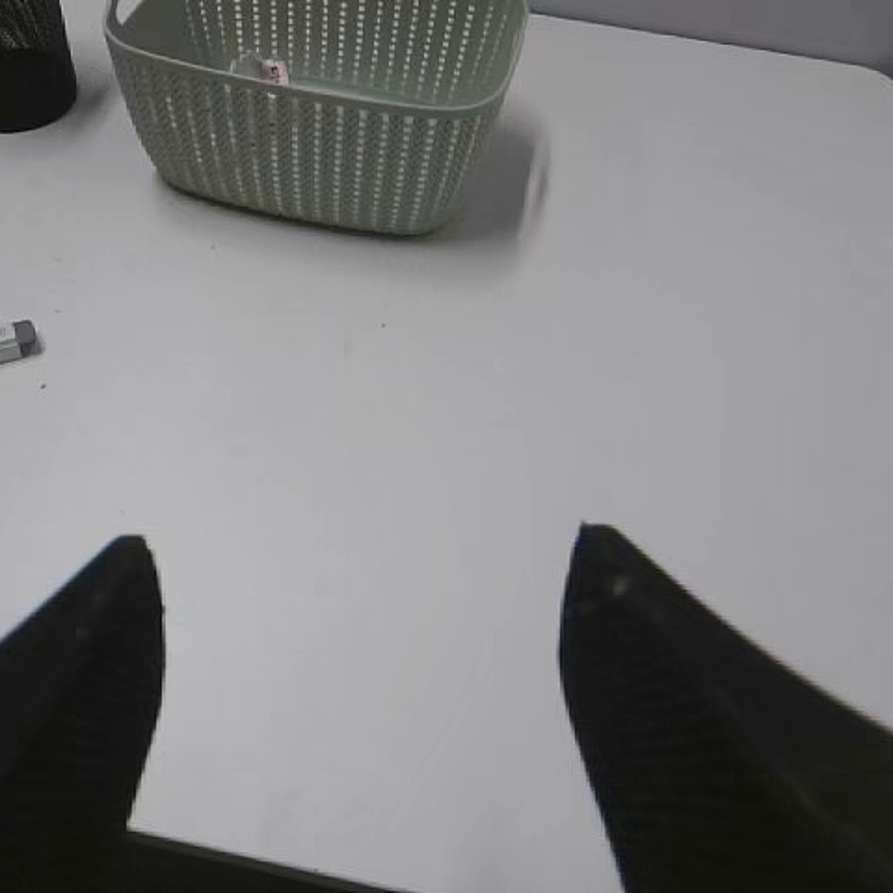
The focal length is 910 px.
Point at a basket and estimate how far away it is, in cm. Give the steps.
Pixel: (371, 134)
Edge pixels: (133, 117), (495, 117)
Span in pixels = 495 - 133 = 362 px
Physical span ≈ 18.7 cm
Depth = focal length · physical span / span in pixels = 910 · 18.7 / 362 = 47.0 cm
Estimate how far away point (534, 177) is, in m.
0.546
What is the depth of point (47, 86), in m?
0.536
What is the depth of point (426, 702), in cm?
35.0
